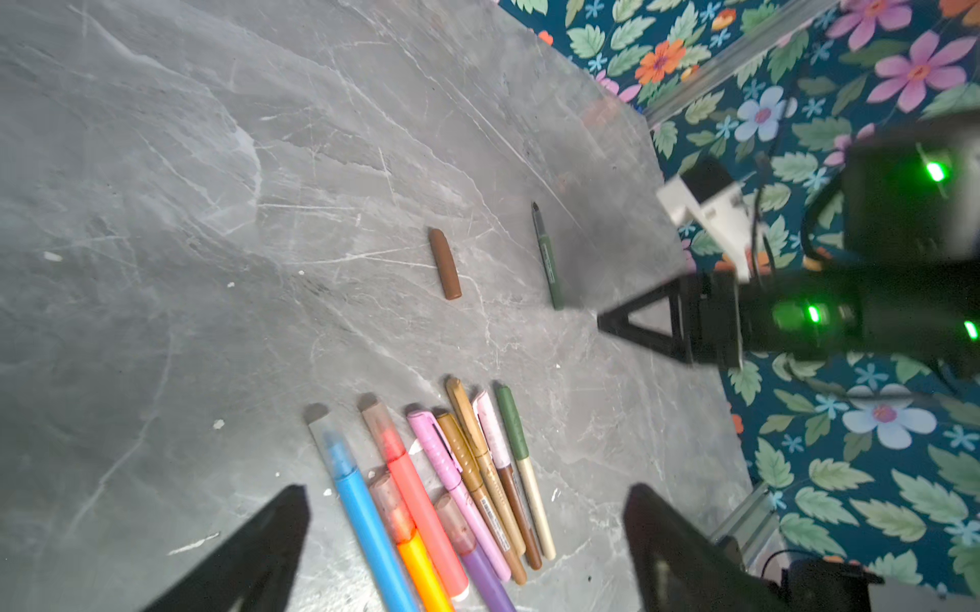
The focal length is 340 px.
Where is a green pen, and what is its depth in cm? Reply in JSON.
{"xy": [536, 211], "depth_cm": 40.3}
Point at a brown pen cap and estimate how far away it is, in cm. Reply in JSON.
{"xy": [437, 238], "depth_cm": 29.2}
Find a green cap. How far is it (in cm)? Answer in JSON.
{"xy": [505, 400], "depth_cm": 29.6}
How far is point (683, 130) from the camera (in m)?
0.737
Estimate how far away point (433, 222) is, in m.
0.306
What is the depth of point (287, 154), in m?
0.242
